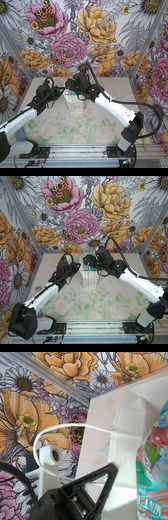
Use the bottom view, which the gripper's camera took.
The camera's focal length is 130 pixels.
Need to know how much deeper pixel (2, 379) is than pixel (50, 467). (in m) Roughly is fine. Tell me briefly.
Approximately 0.38 m.

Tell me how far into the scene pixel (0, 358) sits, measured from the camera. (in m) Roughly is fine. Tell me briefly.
Looks like 0.60 m.

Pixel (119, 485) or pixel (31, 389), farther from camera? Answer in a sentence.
Pixel (31, 389) is further.

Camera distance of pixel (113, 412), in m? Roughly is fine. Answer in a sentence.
Pixel (113, 412) sits about 0.59 m away.

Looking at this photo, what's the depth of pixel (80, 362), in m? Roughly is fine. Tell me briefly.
0.58 m from the camera.

